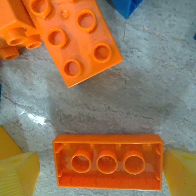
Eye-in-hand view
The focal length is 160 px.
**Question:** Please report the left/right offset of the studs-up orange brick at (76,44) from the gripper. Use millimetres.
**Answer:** About 12 millimetres left, I think.

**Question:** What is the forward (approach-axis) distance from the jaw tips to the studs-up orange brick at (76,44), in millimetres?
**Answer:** 10 millimetres in the pointing direction.

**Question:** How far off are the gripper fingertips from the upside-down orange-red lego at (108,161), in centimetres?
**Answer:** 0.8 centimetres.

